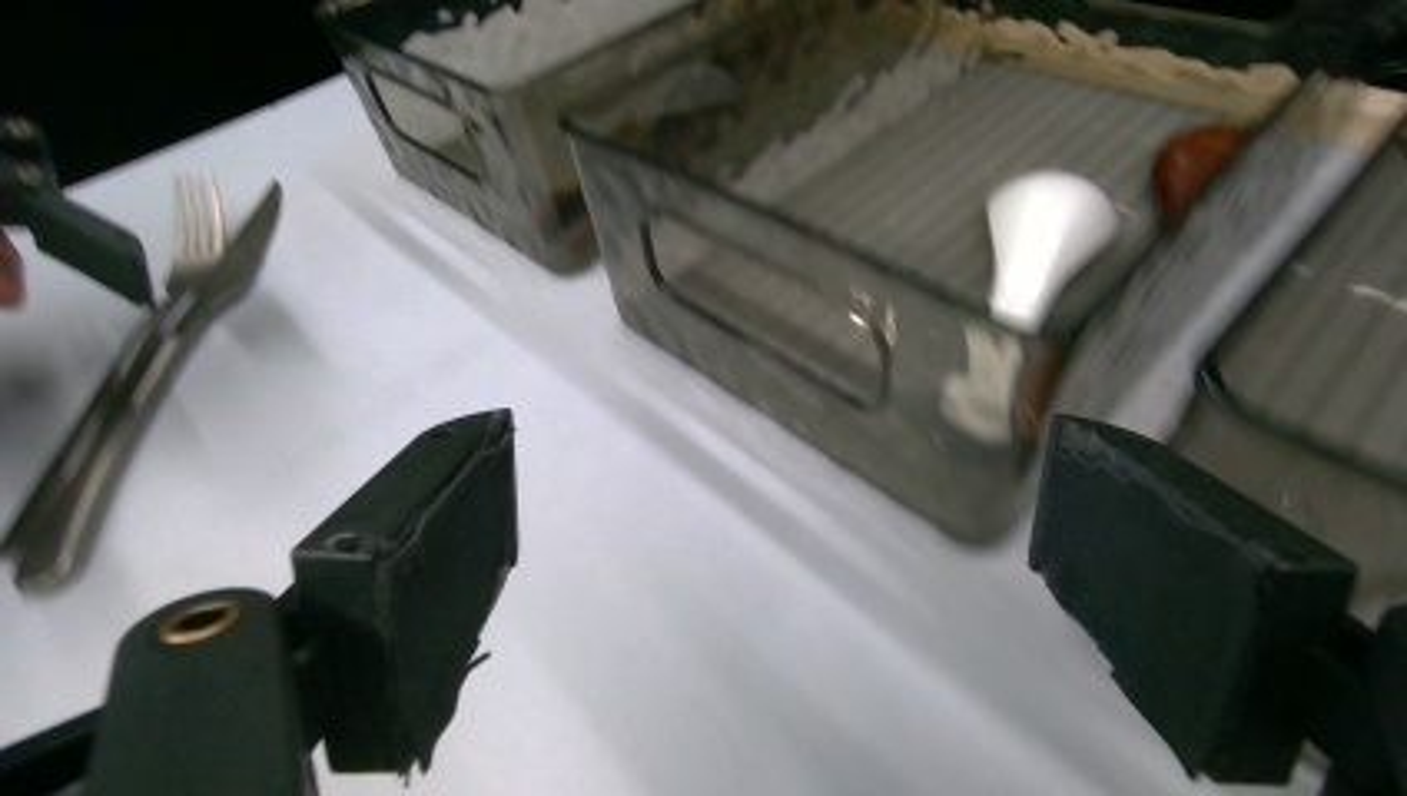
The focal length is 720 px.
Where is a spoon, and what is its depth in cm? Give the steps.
Position in the image: (1053, 217)
Edges: (985, 203), (1073, 274)
Size in pixels = √((1073 - 985)² + (274 - 203)²) = 113 px
Real size ≈ 4.0 cm
Distance from the camera = focal length × real size / size in pixels = 720 × 4.0 / 113 = 25.5 cm
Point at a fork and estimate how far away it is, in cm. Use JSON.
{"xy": [64, 505], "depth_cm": 23.3}
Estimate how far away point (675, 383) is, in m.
0.236
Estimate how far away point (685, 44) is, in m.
0.261
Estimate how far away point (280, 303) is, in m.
0.300
